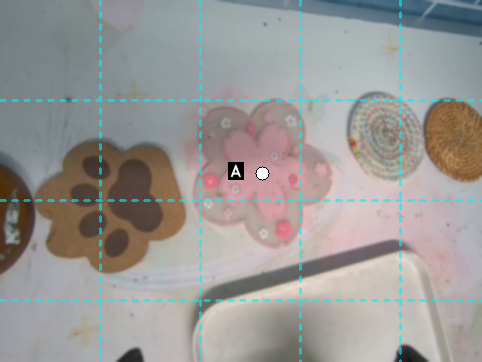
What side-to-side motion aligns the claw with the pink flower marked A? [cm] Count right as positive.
-0.4
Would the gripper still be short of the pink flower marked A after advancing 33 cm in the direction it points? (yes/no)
no
